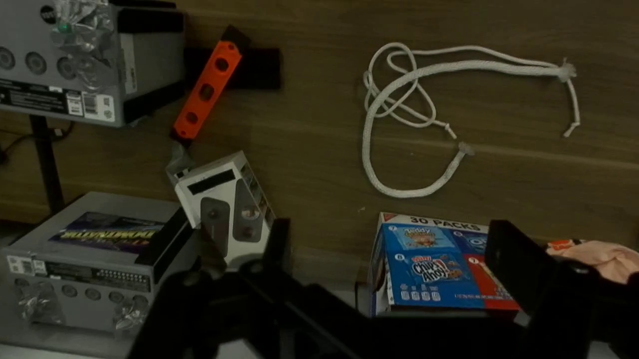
more distant of point (387, 211) / point (442, 261): point (387, 211)
Euclidean point (453, 237)–the orange bar located at (199, 105): 19.2 inches
distance between point (548, 33) and point (76, 155): 33.1 inches
the orange bar located at (199, 105) distance to camera: 24.2 inches
camera range to point (453, 237): 25.1 inches
measured depth of point (548, 33): 21.9 inches
viewer distance to point (76, 155): 27.5 inches
